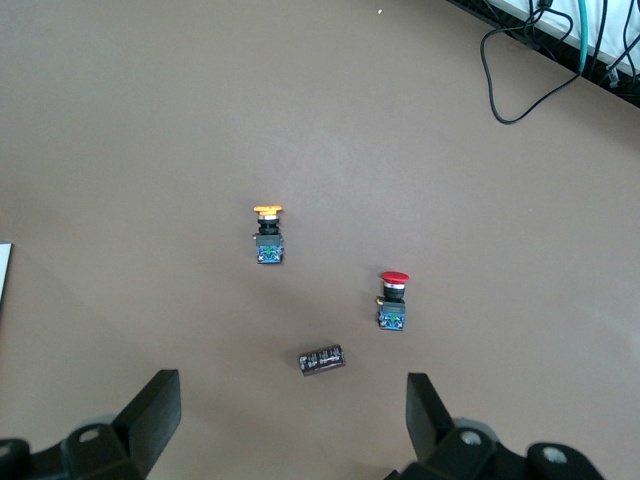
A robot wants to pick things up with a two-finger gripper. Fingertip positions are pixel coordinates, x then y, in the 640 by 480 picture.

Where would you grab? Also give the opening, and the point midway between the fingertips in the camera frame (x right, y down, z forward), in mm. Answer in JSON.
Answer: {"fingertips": [[370, 296], [410, 302]], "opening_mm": 57, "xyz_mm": [97, 83, 553]}

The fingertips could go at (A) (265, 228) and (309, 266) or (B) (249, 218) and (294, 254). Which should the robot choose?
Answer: B

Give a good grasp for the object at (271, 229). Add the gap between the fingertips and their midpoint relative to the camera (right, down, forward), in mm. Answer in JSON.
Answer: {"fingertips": [[250, 235], [289, 234]], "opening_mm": 56, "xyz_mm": [-74, -10, 552]}

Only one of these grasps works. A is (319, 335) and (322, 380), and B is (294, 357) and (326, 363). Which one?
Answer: A

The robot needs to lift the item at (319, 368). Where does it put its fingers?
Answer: [[318, 341], [326, 372]]

